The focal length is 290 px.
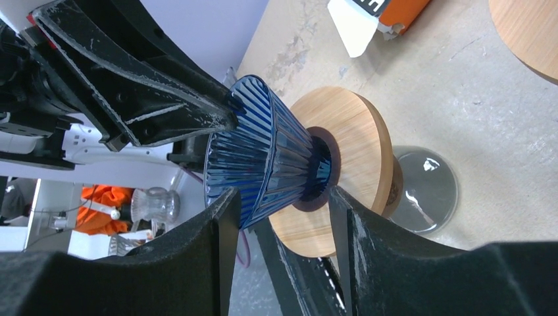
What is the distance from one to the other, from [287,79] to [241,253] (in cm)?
33.0

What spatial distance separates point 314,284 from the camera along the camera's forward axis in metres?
0.373

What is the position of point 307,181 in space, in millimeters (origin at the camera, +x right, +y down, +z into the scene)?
(15, 13, 184)

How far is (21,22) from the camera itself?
6.22 inches

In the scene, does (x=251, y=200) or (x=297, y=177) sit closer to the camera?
(x=297, y=177)

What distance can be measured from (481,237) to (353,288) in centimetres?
19.6

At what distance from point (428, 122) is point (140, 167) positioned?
876 millimetres

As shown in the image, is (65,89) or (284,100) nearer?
(65,89)

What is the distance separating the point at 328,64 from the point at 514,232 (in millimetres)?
305

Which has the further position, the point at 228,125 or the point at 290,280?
the point at 290,280

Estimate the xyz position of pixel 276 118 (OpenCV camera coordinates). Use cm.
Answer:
(-0.4, -2.2, 14.5)

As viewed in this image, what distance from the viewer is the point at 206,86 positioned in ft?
0.621

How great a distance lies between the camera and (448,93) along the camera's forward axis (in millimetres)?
270

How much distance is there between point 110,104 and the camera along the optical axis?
0.185m

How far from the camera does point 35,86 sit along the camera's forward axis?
20.6cm

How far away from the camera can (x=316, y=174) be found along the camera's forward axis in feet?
0.613

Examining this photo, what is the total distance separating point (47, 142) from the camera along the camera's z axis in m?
0.465

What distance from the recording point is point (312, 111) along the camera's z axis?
0.206 metres

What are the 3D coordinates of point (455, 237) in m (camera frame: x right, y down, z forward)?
(0.150, 0.067, 0.248)

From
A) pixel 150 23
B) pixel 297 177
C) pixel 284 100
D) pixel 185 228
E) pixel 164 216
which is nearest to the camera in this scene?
pixel 185 228

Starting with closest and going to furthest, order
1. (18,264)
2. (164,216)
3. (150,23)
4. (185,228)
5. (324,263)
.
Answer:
(18,264) < (185,228) < (150,23) < (324,263) < (164,216)

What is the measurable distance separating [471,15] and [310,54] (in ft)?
0.785

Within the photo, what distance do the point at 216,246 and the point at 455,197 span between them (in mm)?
236
